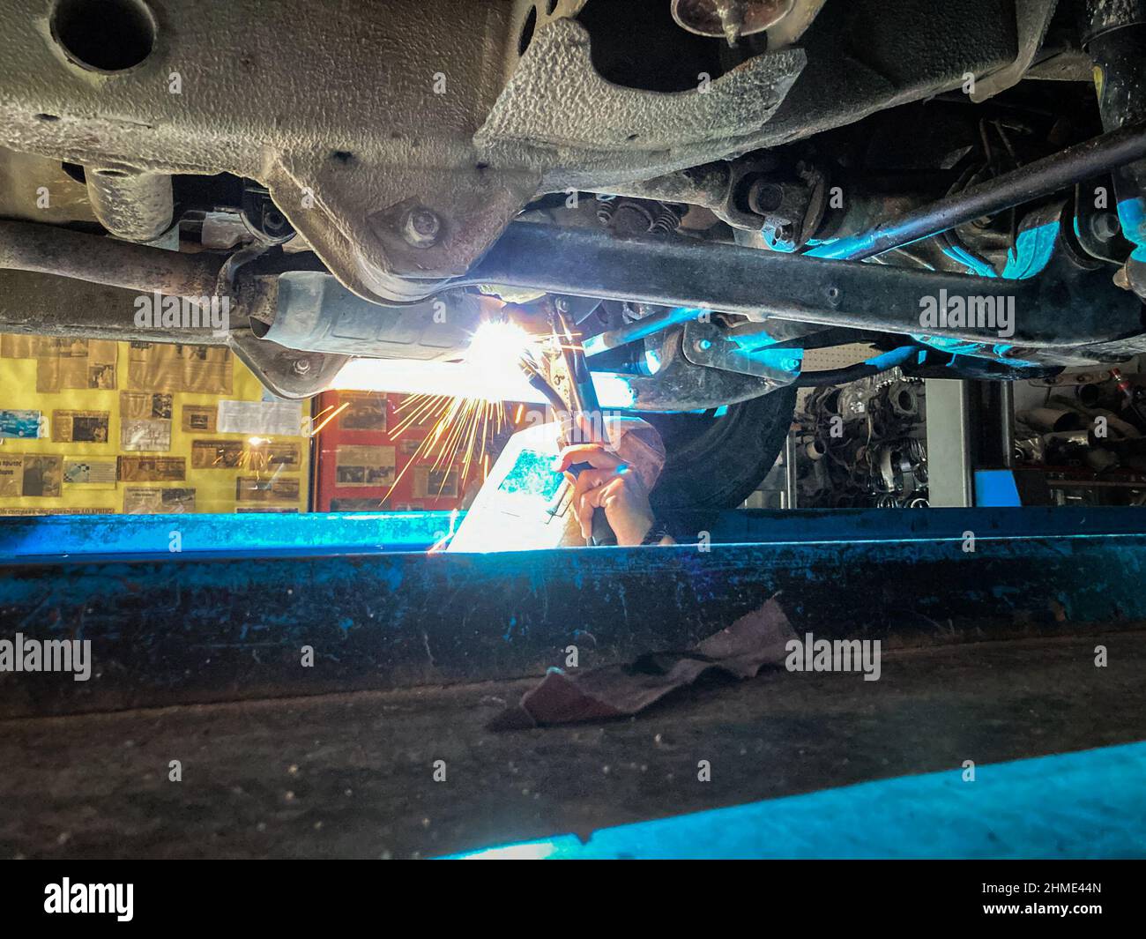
the cloth on floor at [652, 675] distance to camera = 73 cm
spatial distance the spot at pixel [554, 11] to the cloth on floor at [652, 675] = 46 cm
measured depth of the spot at pixel [554, 11] = 56 cm
